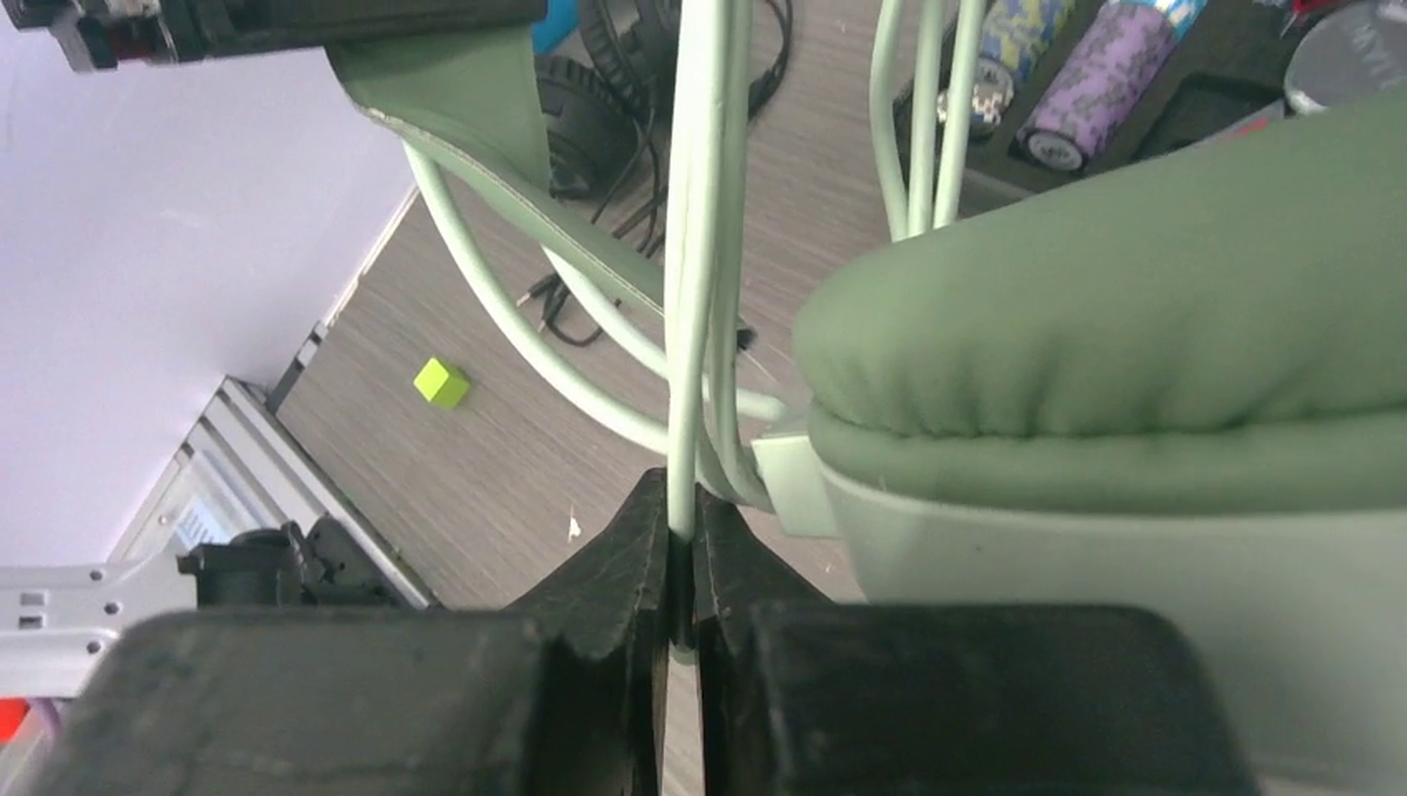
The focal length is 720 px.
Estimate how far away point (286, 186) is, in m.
0.619
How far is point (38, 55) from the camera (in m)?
0.467
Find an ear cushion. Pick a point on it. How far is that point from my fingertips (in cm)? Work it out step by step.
Where the fingertips would meet: at (680, 494), depth ≈ 14.9 cm
Ear cushion: at (593, 133), depth ≈ 45.5 cm
Forward = object depth - fingertip depth = 45.5 - 14.9 = 30.6 cm
Right of the fingertips ≈ -6.1 cm
Down from the fingertips ≈ -19.2 cm
Distance = √(forward² + right² + down²) = √(30.6² + (-6.1)² + (-19.2)²) = 36.6 cm
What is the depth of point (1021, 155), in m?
0.358
